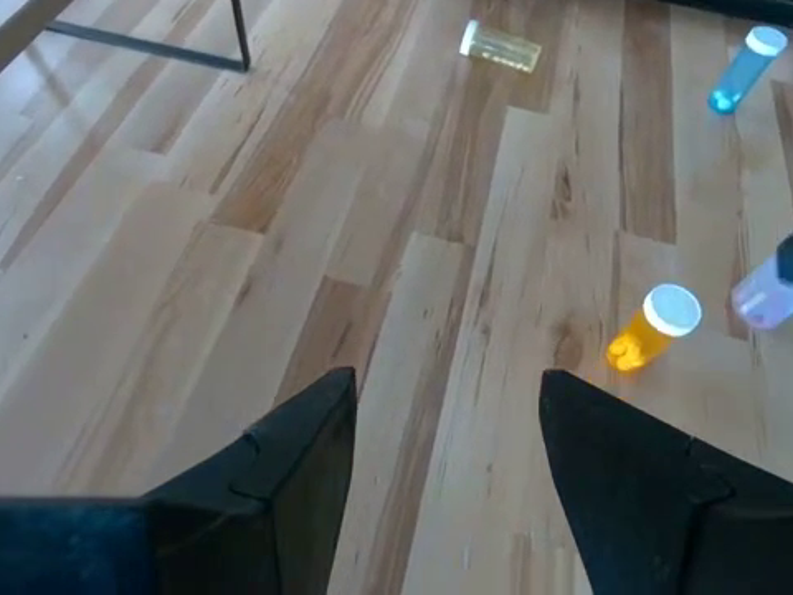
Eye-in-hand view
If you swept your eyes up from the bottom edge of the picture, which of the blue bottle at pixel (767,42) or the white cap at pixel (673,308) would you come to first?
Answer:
the white cap
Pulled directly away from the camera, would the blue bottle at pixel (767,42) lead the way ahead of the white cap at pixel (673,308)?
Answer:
yes
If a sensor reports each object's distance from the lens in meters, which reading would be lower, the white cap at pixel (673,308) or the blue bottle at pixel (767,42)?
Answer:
the white cap
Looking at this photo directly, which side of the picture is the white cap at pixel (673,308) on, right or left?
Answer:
right
